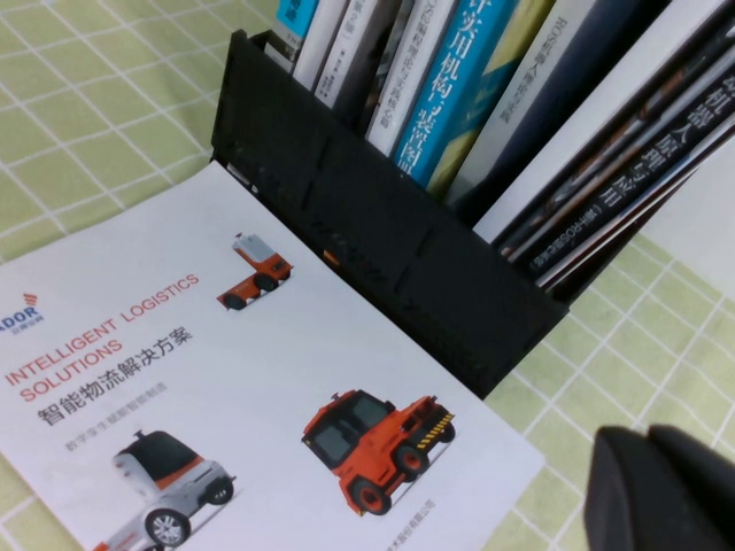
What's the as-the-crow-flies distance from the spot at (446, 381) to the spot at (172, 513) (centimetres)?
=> 17.7 centimetres.
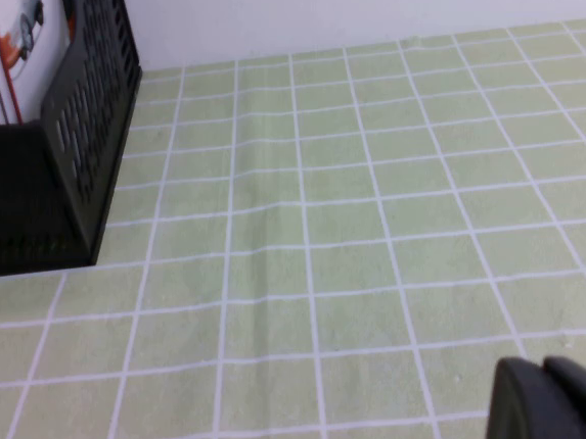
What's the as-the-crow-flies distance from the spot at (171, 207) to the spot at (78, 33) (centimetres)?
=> 12.2 centimetres.
